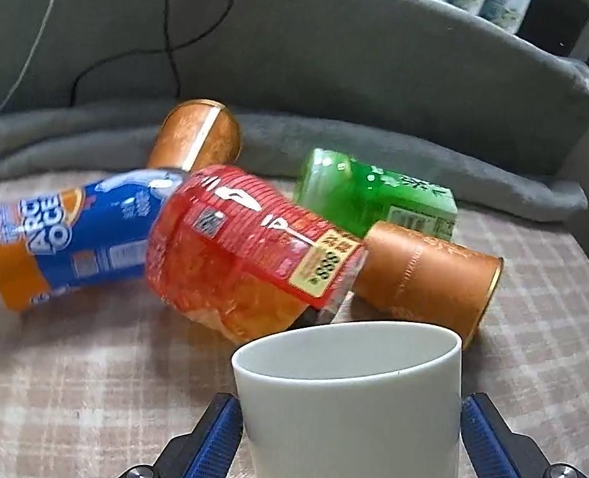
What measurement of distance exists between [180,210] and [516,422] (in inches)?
9.15

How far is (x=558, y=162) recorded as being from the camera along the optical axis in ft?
1.408

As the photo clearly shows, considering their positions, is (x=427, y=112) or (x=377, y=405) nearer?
(x=377, y=405)

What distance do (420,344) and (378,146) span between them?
262mm

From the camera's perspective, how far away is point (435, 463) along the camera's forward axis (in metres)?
0.087

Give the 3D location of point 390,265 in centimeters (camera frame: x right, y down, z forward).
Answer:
(5.5, 1.4, 21.4)

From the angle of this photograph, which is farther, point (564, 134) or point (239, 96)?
point (564, 134)

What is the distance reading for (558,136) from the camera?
1.315ft

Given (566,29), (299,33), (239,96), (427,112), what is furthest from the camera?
(566,29)

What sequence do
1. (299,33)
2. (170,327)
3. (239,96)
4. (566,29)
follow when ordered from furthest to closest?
(566,29)
(239,96)
(299,33)
(170,327)

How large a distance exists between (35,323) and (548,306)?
0.405 m

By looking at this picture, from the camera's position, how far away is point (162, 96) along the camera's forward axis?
0.330 m

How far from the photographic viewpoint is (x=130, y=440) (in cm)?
15.6

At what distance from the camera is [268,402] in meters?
0.092

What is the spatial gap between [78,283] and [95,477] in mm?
104

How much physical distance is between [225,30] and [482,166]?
290 mm

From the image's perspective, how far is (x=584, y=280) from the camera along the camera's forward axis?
0.339 meters

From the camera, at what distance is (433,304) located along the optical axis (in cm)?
19.7

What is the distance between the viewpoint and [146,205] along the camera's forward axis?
0.200 m

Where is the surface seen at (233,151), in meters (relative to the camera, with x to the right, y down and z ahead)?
(-0.050, -0.071, 0.301)

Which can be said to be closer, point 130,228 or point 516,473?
point 516,473

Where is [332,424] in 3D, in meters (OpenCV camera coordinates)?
(0.008, 0.044, 0.083)

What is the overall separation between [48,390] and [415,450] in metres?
0.185
